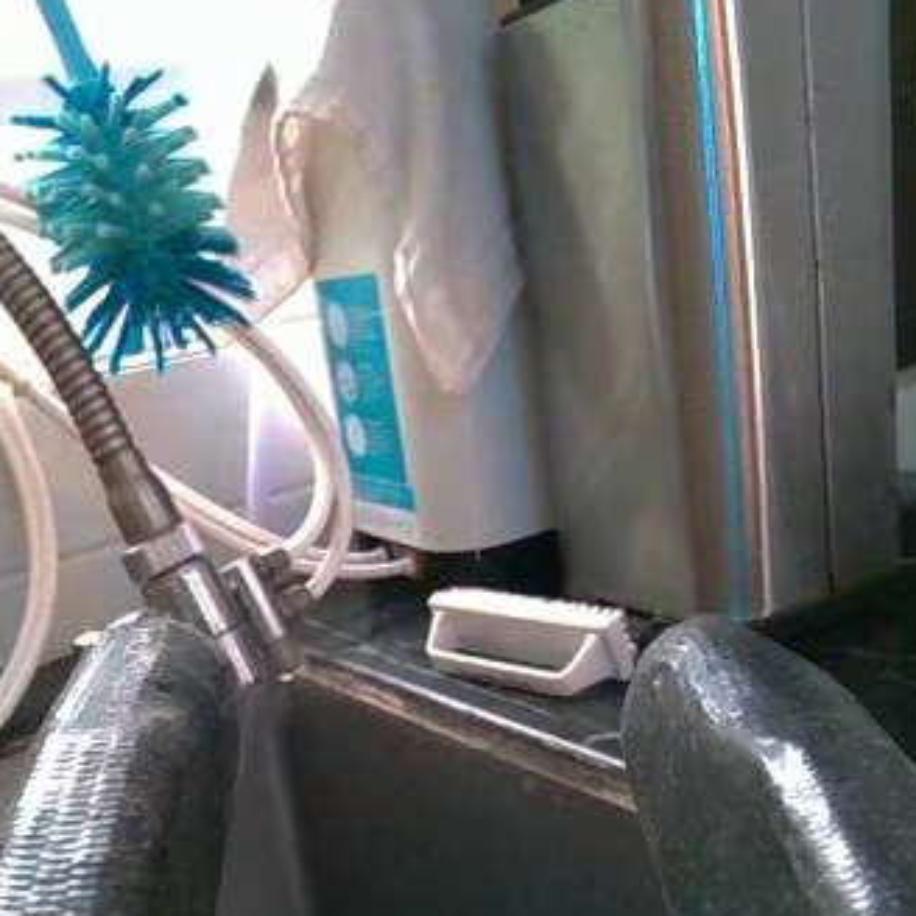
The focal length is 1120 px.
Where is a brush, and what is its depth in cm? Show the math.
Pixel: (121, 205)
Endpoints: (43, 173), (177, 125)
Apparent size = √((177 − 43)² + (173 − 125)²) = 142 px
Real size ≈ 4.3 cm
Distance = focal length × real size / apparent size = 1120 × 4.3 / 142 = 33.9 cm
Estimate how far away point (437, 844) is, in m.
0.42
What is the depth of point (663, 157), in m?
0.37
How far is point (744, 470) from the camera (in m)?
0.39
